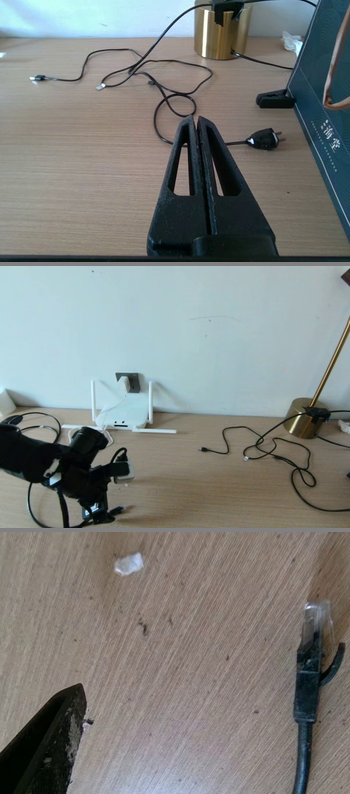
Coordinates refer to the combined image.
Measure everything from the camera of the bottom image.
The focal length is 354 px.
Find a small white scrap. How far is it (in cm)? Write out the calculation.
Location: (129, 564)
Edge pixels: (113, 570), (143, 559)
Span in the image = √((143 - 113)² + (570 - 559)²) = 32 px
Physical span ≈ 1.0 cm
Distance = focal length · physical span / span in the image = 354 · 1.0 / 32 = 11.1 cm
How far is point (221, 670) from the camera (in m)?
0.128
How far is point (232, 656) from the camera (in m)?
0.125
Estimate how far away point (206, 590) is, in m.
0.116
